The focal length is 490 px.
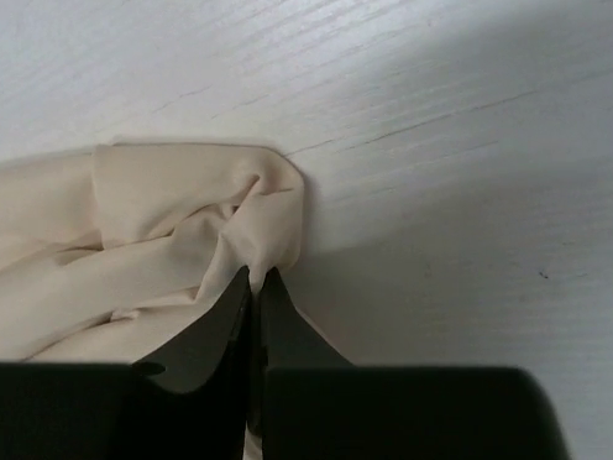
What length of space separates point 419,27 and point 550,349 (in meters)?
0.09

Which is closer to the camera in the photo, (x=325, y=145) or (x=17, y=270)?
(x=325, y=145)

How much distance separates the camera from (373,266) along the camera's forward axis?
13.2 cm

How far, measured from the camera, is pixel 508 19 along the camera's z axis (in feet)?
0.33

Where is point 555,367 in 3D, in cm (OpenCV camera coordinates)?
(6.5, 3.6, 12.9)

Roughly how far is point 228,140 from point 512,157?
7.0 centimetres

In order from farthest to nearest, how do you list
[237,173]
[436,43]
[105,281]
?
[105,281]
[237,173]
[436,43]

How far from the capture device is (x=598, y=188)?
0.11m

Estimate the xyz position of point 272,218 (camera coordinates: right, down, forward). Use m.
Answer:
(-0.009, -0.003, 0.131)

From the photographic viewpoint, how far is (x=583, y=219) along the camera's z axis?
0.11m

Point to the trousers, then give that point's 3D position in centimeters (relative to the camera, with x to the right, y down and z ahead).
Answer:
(132,230), at (-5.3, 0.0, 14.6)

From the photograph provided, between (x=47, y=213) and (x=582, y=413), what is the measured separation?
0.552 ft

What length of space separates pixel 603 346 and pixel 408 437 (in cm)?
11.4

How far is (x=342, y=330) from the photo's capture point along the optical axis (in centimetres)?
14.4

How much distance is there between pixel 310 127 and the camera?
4.78 inches

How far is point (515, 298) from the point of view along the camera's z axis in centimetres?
12.4

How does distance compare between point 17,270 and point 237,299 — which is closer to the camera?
point 237,299

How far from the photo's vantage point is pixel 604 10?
9.5 centimetres
